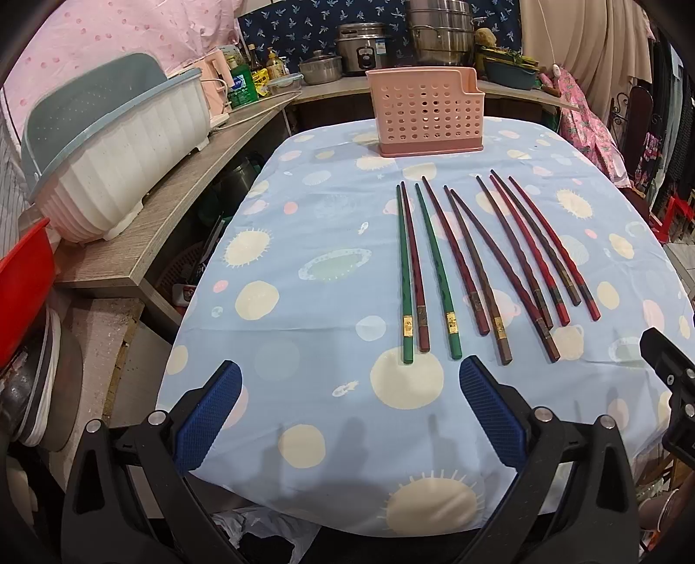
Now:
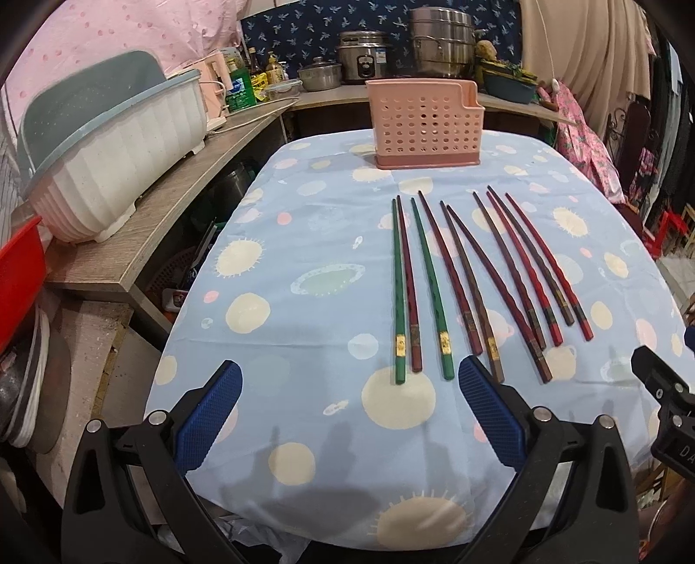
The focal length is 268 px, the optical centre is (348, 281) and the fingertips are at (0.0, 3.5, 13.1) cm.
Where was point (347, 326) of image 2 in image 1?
[354, 309]
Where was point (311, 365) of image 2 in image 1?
[320, 348]
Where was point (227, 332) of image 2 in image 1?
[237, 319]
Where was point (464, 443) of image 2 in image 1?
[473, 423]
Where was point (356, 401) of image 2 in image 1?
[365, 381]
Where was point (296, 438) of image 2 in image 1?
[306, 420]
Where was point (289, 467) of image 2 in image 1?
[298, 450]
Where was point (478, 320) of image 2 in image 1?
[484, 300]
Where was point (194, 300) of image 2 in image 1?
[204, 290]
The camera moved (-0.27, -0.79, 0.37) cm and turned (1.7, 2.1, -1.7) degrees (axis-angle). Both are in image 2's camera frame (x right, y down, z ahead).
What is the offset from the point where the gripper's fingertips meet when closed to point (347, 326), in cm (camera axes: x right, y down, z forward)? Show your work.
Match in image 1: (354, 309)
Lens distortion: small
Without the rotation = (354, 309) rotated by (-1.7, -2.1, 1.7) degrees = (343, 317)
Disparity in y = 317 − 326 = -9 px, too small to triangulate
Estimated depth ≈ 22.9 cm
Right of the camera = (x − centre x) × depth / focal length = (347 − 348) × 22.9 / 268 = -0.1 cm
Down from the camera = (y − centre y) × depth / focal length = (326 − 281) × 22.9 / 268 = 3.8 cm
From the fingertips = (right, down, depth) − fingertips = (-0.1, 3.8, 22.9) − (0.0, 3.5, 13.1) = (-0.1, 0.3, 9.8) cm
Is that point where the fingertips would close? no
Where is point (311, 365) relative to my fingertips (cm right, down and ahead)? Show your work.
Match in image 1: (320, 348)
Lens distortion: small
Without the rotation = (320, 348) rotated by (-1.7, -2.1, 1.7) degrees = (308, 356)
Disparity in y = 356 − 365 = -9 px, too small to triangulate
Estimated depth ≈ 20.9 cm
Right of the camera ≈ -3.0 cm
Down from the camera ≈ 6.9 cm
From the fingertips = (right, down, depth) − fingertips = (-3.0, 6.9, 20.9) − (0.0, 3.5, 13.1) = (-3.0, 3.4, 7.8) cm
Is that point where the fingertips would close? no
